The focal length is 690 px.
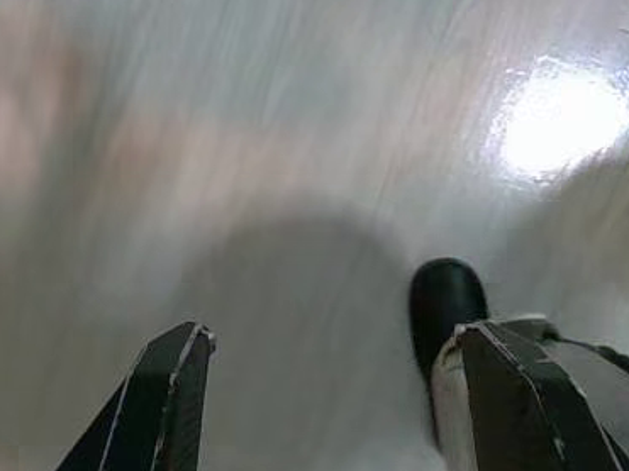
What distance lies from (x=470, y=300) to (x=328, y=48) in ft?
0.825

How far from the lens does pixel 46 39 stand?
24.74 inches

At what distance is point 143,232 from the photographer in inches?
25.47

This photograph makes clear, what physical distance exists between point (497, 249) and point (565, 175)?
0.087 metres

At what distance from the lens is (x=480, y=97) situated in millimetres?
595

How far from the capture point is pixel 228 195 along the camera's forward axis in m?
0.627

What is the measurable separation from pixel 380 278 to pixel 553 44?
0.812 feet

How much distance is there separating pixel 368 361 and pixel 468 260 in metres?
0.130

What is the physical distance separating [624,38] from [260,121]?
1.027ft

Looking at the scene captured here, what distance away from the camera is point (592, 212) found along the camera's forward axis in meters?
0.604

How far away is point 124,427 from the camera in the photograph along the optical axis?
0.079 metres

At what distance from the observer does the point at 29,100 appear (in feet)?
2.101

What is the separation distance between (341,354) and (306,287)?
72 millimetres

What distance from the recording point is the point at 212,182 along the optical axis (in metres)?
0.627

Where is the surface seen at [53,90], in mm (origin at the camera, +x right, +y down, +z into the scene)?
(-243, -136, 635)

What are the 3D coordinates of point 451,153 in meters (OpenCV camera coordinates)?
(0.119, -0.072, 0.606)

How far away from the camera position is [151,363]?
0.092 metres

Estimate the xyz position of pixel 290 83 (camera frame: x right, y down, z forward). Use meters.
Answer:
(-0.021, -0.133, 0.604)
